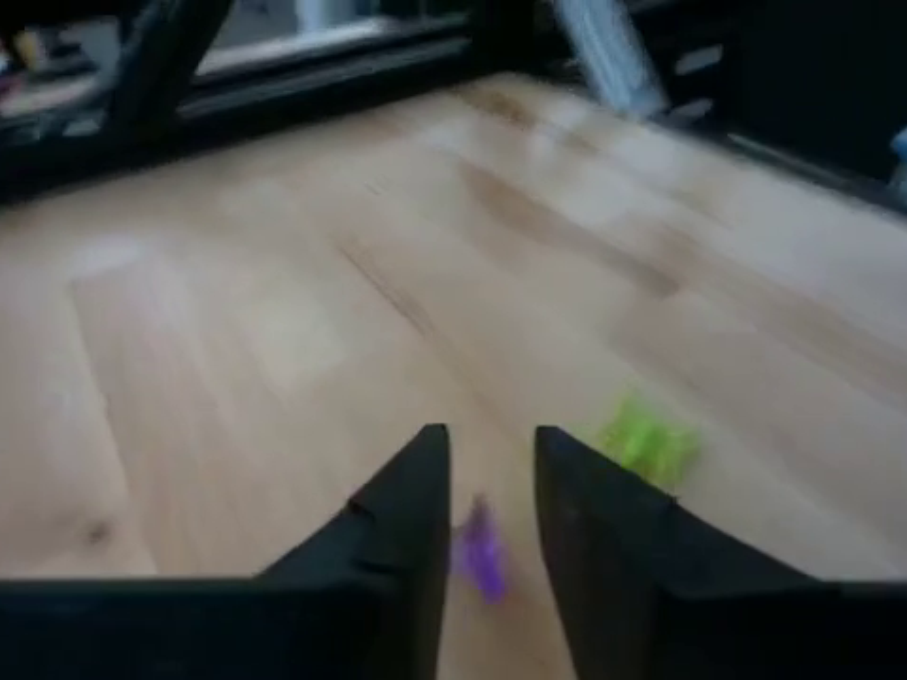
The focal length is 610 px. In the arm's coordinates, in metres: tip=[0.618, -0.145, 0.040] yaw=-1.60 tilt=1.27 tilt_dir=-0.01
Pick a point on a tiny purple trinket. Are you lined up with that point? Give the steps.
Tiny purple trinket: pixel (477, 541)
Where the gripper would land if lowered straight down: (497, 562)
Offset right in the image ≈ -0.004 m
Offset up in the image ≈ 0.005 m
Image right, in the arm's axes = (cos(yaw), sin(yaw)) = (cos(-1.60), sin(-1.60)) = (-0.029, -1.000)
Image up, in the arm's axes = (-sin(yaw), cos(yaw)) = (1.000, -0.029)
Move = offset right × image right + offset up × image up = -0.004 × (-0.029, -1.000) + 0.005 × (1.000, -0.029) = (0.005, 0.004) m
Target = tip + move = (0.618, -0.145) + (0.005, 0.004) = (0.623, -0.141) m
Length of the move = √(0.005² + 0.004²) = 0.006 m
Lined up (within 0.02 m)? 0.006 < 0.02, so yes
